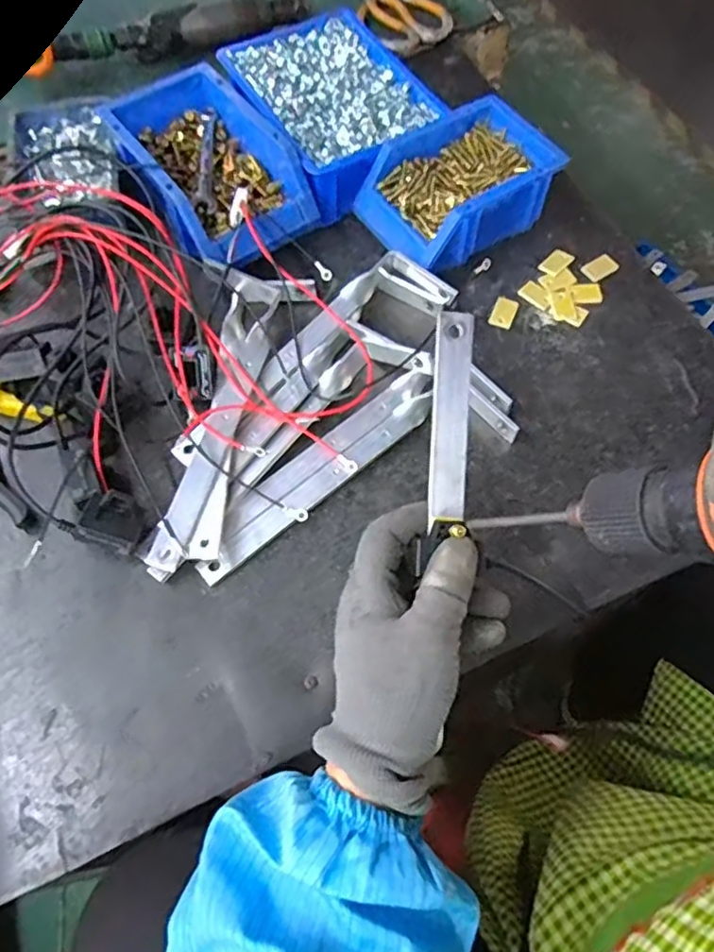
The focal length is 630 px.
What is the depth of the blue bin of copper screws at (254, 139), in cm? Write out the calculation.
Edges: (161, 79), (275, 250)
True span ≈ 18.2 cm
Span in the image = √((275 − 161)² + (250 − 79)²) = 206 px
Distance from the camera = focal length × true span / span in the image = 630 × 18.2 / 206 = 55.7 cm
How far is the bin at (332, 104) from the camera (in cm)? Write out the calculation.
Edges: (228, 45), (338, 220)
True span ≈ 19.9 cm
Span in the image = √((338 − 228)² + (220 − 45)²) = 207 px
Distance from the camera = focal length × true span / span in the image = 630 × 19.9 / 207 = 60.6 cm
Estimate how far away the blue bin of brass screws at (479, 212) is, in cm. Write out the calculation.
Edges: (372, 233), (549, 139)
True span ≈ 17.7 cm
Span in the image = √((549 − 372)² + (233 − 139)²) = 200 px
Distance from the camera = focal length × true span / span in the image = 630 × 17.7 / 200 = 55.8 cm
